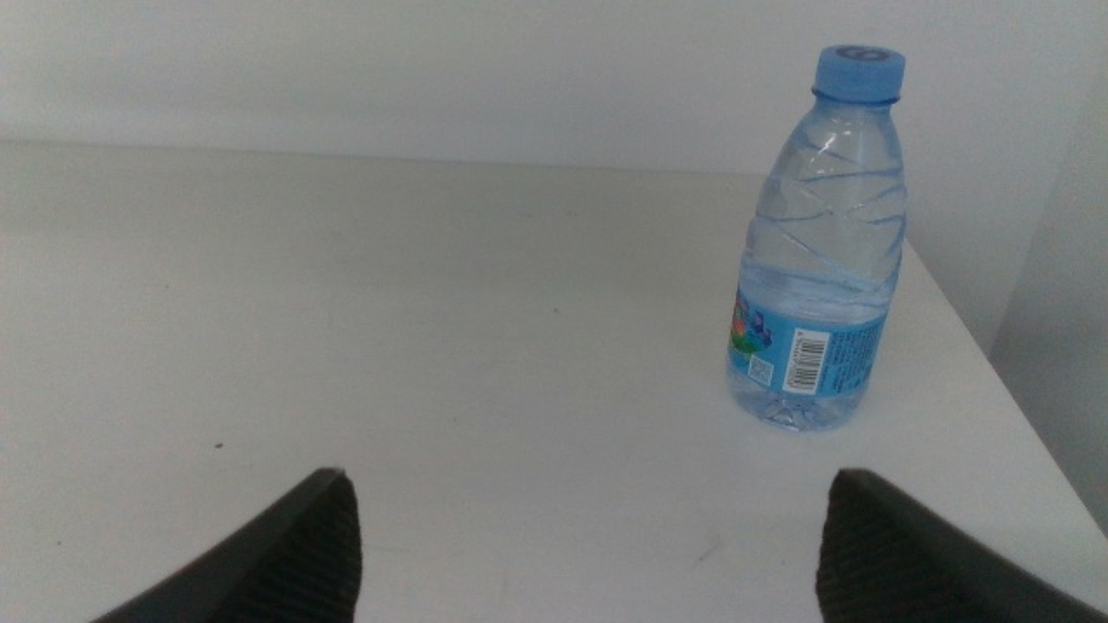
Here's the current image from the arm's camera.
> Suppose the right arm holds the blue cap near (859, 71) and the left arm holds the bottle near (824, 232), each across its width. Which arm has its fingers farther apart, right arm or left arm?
Left arm
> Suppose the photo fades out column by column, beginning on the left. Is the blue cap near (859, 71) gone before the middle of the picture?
No
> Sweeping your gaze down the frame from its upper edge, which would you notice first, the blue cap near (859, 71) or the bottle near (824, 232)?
The blue cap
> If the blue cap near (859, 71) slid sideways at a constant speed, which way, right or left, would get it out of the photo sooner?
Right
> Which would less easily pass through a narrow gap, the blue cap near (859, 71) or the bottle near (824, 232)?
The bottle
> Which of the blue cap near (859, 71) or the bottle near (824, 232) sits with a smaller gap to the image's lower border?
The bottle
